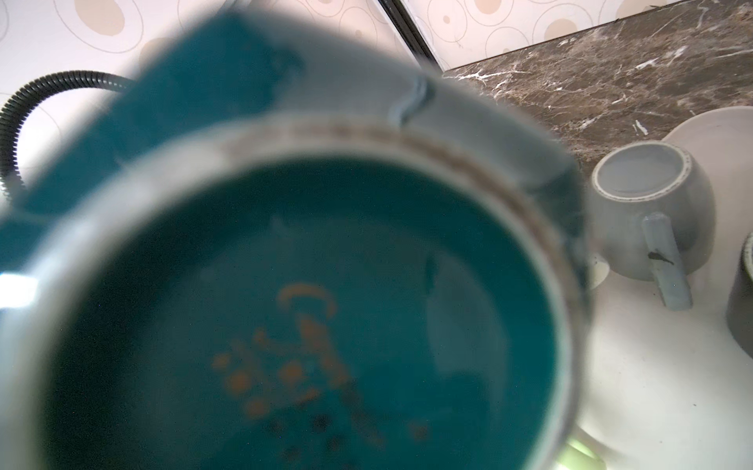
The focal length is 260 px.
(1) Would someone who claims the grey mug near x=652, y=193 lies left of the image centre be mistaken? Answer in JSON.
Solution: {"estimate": "yes"}
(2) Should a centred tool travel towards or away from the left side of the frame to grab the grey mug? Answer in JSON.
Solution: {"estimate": "away from"}
